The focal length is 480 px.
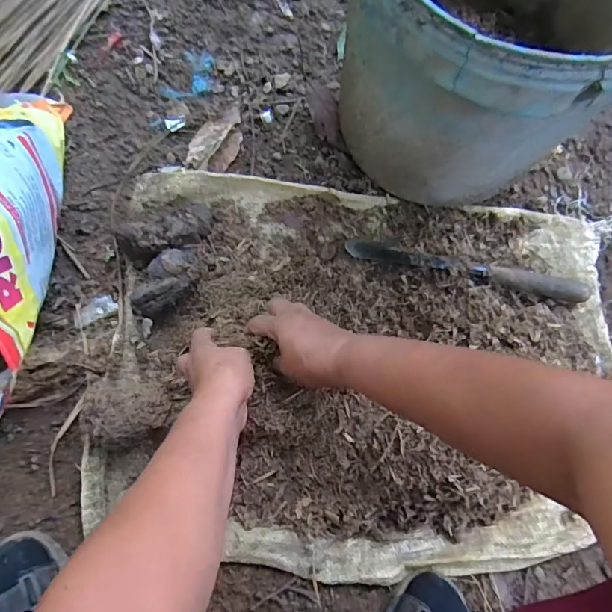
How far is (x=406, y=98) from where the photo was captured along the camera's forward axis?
0.411 m

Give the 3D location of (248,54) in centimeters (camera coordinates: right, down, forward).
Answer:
(-8.1, -35.1, 66.8)

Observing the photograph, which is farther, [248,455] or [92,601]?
[248,455]

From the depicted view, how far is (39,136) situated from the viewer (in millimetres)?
540

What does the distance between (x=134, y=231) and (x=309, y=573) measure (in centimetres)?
41.6

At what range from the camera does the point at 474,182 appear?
52.5 centimetres

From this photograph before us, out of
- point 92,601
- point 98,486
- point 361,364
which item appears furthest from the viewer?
point 98,486

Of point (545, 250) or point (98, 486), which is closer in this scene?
point (98, 486)

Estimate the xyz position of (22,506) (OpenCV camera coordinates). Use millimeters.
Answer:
(-313, 221, 518)

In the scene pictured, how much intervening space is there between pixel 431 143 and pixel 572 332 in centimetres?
29.4

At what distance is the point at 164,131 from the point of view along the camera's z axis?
0.625 meters

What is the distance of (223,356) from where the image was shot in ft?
1.440

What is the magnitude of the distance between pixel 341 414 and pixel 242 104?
41.5cm

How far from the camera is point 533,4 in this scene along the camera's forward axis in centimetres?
58.1

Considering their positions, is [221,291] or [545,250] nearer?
[221,291]

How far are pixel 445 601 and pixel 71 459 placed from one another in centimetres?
42.6

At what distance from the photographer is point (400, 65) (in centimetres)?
36.9

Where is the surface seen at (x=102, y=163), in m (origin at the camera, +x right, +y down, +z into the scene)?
(-0.265, -0.185, 0.615)

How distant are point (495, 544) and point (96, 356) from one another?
1.593 ft

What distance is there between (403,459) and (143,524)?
294 mm

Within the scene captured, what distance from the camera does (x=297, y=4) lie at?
688 mm

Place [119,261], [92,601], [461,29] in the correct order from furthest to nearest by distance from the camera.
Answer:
[119,261] → [461,29] → [92,601]

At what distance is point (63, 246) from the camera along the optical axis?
58.7 cm
